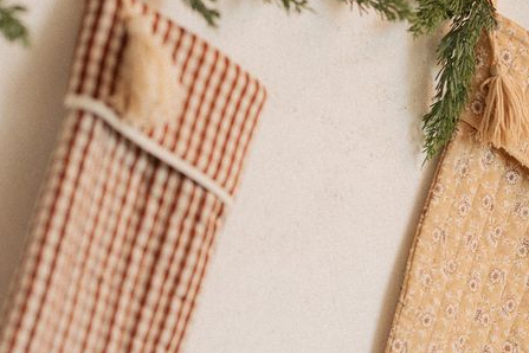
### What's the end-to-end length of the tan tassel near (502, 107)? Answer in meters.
0.09

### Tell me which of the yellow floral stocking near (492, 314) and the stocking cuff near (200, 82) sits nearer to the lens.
stocking cuff

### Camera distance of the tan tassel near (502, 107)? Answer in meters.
1.34

